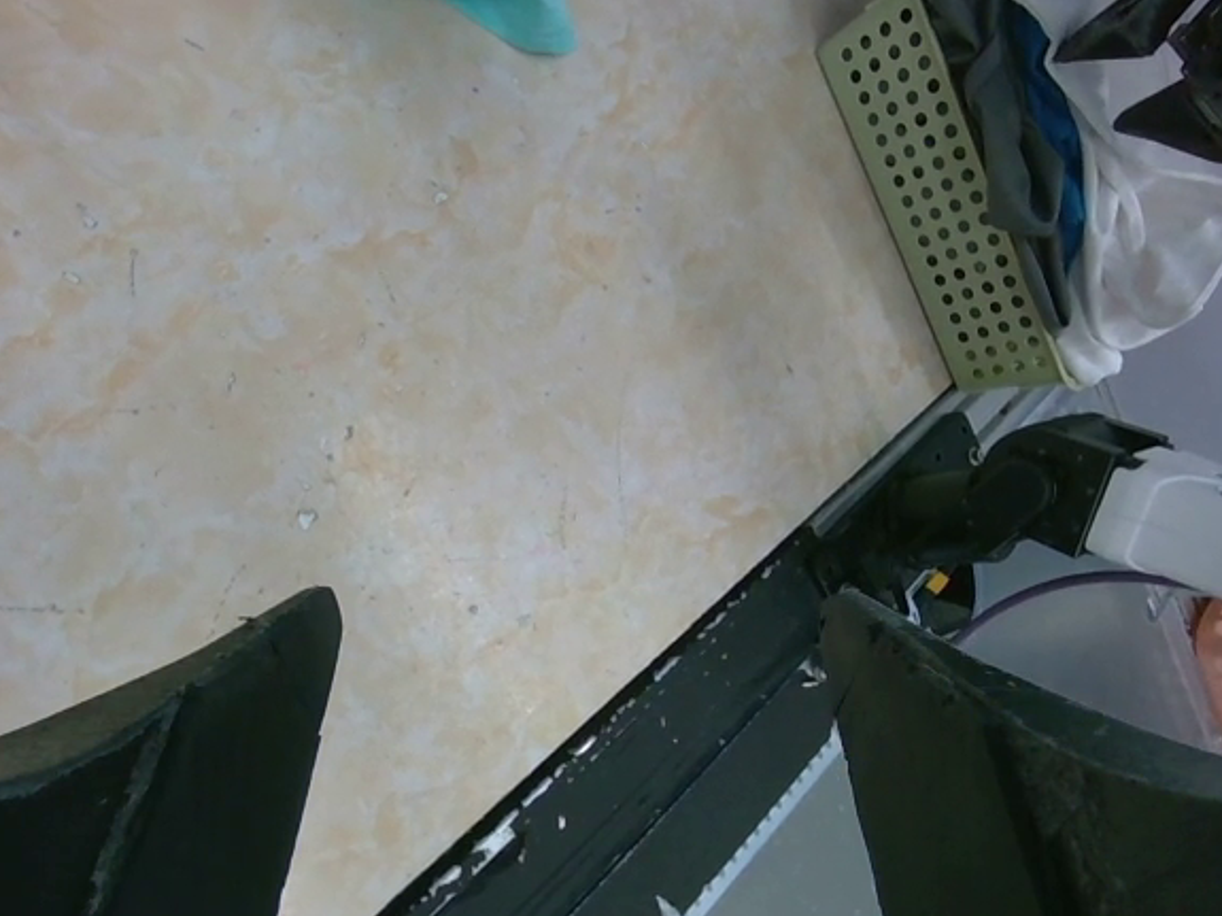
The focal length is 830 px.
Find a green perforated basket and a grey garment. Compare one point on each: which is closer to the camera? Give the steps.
Green perforated basket: pixel (885, 64), depth ≈ 52.6 cm
Grey garment: pixel (1025, 171), depth ≈ 47.8 cm
Compare the depths: 47.8 < 52.6
Closer to the camera: grey garment
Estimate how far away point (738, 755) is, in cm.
48.0
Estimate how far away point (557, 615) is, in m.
0.427
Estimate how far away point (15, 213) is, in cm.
31.1
